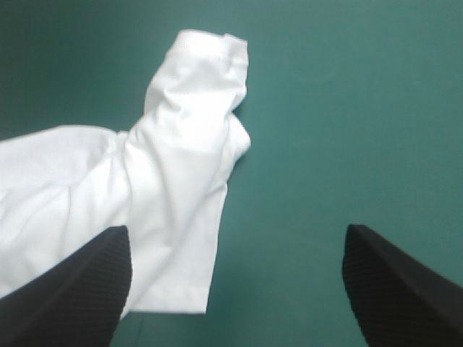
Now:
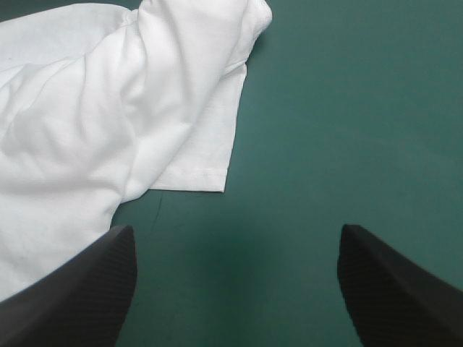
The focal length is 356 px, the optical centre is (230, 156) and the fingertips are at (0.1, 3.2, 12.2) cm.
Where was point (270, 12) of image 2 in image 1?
[248, 140]
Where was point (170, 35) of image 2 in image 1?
[154, 167]
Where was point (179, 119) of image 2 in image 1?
[161, 242]
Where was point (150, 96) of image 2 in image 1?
[134, 224]
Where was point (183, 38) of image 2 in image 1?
[166, 171]
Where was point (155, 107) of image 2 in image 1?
[138, 233]
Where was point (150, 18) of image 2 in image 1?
[135, 152]
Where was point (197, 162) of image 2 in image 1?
[179, 281]
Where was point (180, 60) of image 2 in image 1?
[163, 189]
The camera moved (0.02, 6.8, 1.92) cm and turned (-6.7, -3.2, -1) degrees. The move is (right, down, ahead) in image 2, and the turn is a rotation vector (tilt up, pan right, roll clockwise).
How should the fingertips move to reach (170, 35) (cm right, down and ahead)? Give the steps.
Match in image 1: (154, 167)
Lens distortion: small
Corrected for the turn = (154, 167) rotated by (6.7, 3.2, 1) degrees = (175, 124)
Disparity in y = 124 − 35 = 89 px
Pixels from centre = 124 − 156 = -32 px
Depth = (focal length × move down − pixels from centre × move ahead) ÷ disparity = (356 × 6.8 − (-32) × 1.92) ÷ 89 = (2420.8 − (-61.44)) ÷ 89 = 2482.24 ÷ 89 = 27.9 cm
Right of the camera = (x − centre x) × depth ÷ focal length = (170 − 230) × 27.9 ÷ 356 = -4.7 cm
Down from the camera = (y − centre y) × depth ÷ focal length = (35 − 156) × 27.9 ÷ 356 = -9.5 cm
Offset = (right, down, depth) − fingertips = (-4.7, -9.5, 27.9) − (0.1, 3.2, 12.2) = (-4.8, -12.7, 15.7) cm
Between the fingers? no
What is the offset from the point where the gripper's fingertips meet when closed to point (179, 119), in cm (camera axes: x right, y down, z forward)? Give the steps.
Match in image 1: (161, 242)
Lens distortion: small
Corrected for the turn = (161, 242) rotated by (6.7, 3.2, 1) degrees = (182, 197)
Disparity in y = 197 − 119 = 78 px
Pixels from centre = 197 − 156 = 41 px
Depth = (focal length × move down − pixels from centre × move ahead) ÷ disparity = (356 × 6.8 − 41 × 1.92) ÷ 78 = (2420.8 − 78.72) ÷ 78 = 2342.08 ÷ 78 = 30.0 cm
Right of the camera = (x − centre x) × depth ÷ focal length = (179 − 230) × 30.0 ÷ 356 = -4.3 cm
Down from the camera = (y − centre y) × depth ÷ focal length = (119 − 156) × 30.0 ÷ 356 = -3.1 cm
Offset = (right, down, depth) − fingertips = (-4.3, -3.1, 30.0) − (0.1, 3.2, 12.2) = (-4.4, -6.3, 17.8) cm
Between the fingers? no
